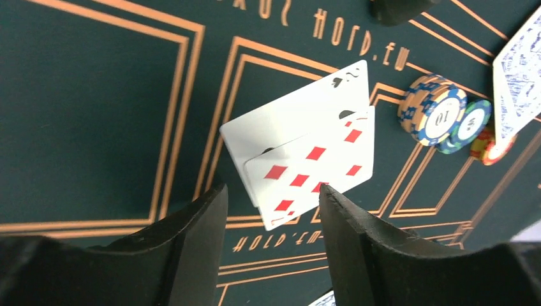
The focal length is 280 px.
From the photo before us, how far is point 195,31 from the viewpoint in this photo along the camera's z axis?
0.356 feet

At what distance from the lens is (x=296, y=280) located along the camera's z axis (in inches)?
9.41

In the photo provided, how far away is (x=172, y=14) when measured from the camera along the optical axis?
10.2cm

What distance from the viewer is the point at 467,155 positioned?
0.853 ft

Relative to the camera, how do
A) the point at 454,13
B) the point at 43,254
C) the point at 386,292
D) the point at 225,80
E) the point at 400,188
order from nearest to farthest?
the point at 43,254, the point at 386,292, the point at 225,80, the point at 454,13, the point at 400,188

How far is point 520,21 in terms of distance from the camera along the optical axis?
0.193m

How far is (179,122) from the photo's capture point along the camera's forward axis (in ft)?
0.408

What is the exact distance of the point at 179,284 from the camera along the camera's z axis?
0.245ft

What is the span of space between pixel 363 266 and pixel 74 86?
0.115m

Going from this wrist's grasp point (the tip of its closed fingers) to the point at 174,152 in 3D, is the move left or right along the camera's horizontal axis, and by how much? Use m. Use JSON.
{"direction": "left", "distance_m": 0.046}

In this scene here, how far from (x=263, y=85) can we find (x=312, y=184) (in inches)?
3.13

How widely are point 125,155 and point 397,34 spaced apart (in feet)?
0.500

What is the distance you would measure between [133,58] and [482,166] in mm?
329

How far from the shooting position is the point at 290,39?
127 millimetres

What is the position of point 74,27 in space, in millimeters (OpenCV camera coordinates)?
(-67, -44, 92)

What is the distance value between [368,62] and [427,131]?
0.062 metres

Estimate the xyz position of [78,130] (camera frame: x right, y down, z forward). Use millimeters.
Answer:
(-78, -10, 108)

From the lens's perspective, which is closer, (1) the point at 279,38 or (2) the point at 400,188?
(1) the point at 279,38

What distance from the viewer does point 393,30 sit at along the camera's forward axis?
149mm

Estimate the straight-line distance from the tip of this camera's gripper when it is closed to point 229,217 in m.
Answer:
0.034

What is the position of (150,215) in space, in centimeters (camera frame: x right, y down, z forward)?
(-6.4, 3.0, 14.2)

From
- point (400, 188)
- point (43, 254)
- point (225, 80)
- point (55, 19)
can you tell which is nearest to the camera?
point (43, 254)

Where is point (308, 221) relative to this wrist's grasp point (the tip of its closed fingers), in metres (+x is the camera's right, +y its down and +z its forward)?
(0.026, 0.021, 0.055)

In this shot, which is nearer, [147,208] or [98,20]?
[98,20]

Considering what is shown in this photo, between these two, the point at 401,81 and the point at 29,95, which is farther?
the point at 401,81

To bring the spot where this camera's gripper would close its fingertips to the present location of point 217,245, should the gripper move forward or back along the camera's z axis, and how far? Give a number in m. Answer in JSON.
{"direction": "back", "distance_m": 0.027}

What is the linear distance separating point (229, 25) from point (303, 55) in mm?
39
